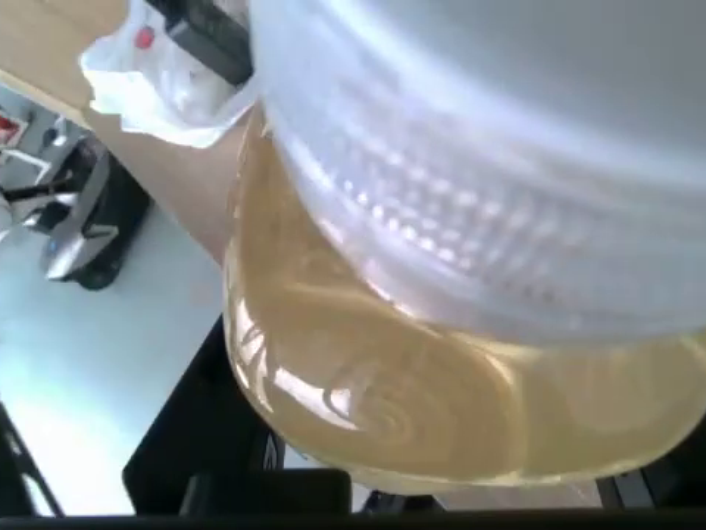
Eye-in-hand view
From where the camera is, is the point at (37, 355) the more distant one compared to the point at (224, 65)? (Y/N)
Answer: Y
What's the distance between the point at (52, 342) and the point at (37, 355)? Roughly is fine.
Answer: It's about 0.1 m.
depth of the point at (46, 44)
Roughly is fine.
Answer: 0.8 m, roughly.
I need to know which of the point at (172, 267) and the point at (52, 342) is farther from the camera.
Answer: The point at (52, 342).
